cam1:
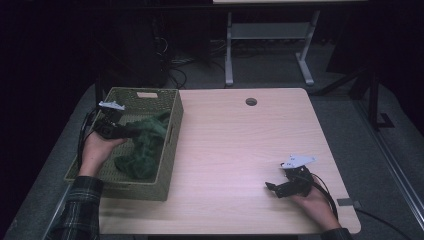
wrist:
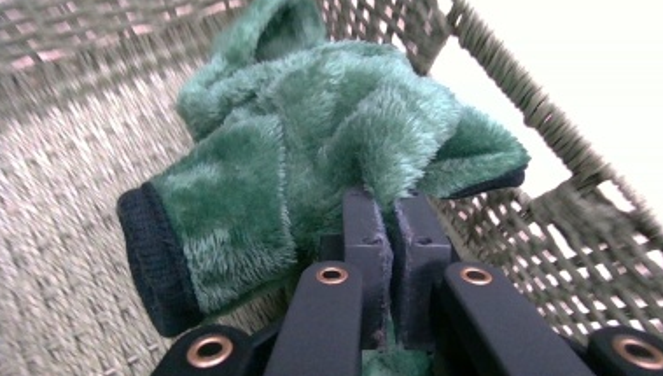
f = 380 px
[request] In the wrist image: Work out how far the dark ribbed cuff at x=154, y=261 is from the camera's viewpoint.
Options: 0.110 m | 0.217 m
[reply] 0.110 m
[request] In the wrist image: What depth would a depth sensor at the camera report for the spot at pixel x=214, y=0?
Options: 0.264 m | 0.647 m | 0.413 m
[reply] 0.264 m
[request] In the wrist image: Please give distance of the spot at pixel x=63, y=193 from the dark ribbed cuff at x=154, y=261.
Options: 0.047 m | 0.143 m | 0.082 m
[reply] 0.143 m
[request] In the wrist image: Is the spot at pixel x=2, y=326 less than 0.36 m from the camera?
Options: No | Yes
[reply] Yes
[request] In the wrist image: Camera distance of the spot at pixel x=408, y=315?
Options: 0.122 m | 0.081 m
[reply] 0.081 m
